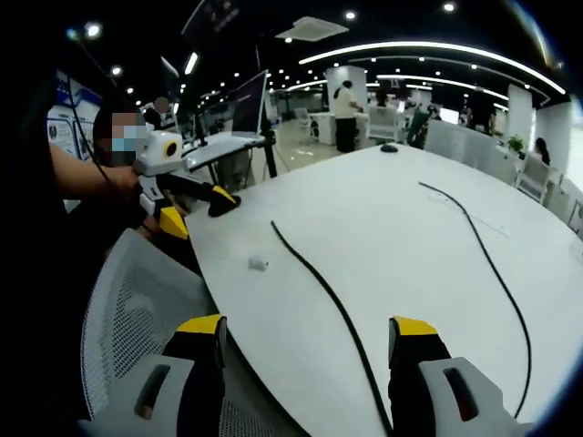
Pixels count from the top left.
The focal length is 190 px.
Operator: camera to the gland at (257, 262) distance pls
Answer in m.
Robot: 0.336 m
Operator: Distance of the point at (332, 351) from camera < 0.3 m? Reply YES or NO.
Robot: YES
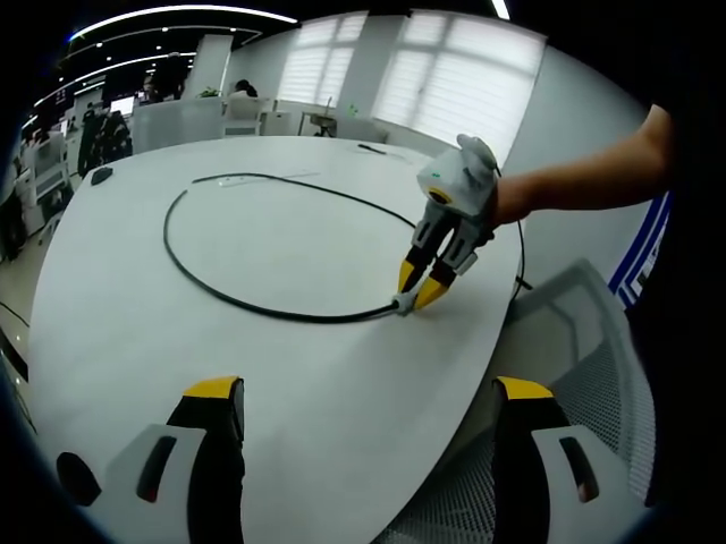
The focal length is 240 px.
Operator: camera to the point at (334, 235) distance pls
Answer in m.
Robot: 0.391 m
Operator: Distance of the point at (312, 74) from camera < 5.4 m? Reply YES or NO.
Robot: YES
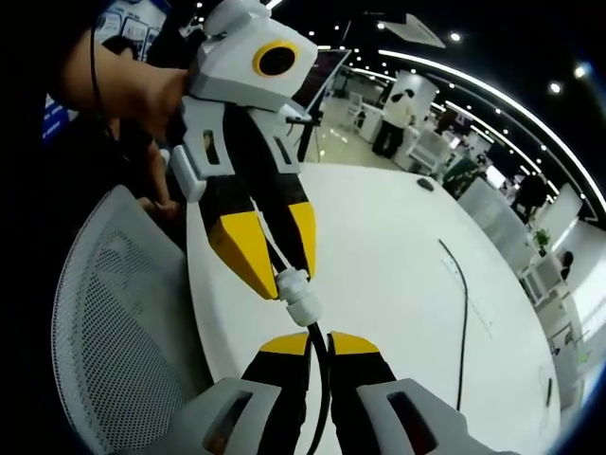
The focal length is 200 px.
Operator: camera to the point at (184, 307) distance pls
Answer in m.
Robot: 0.233 m
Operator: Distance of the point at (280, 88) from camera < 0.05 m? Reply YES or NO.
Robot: NO
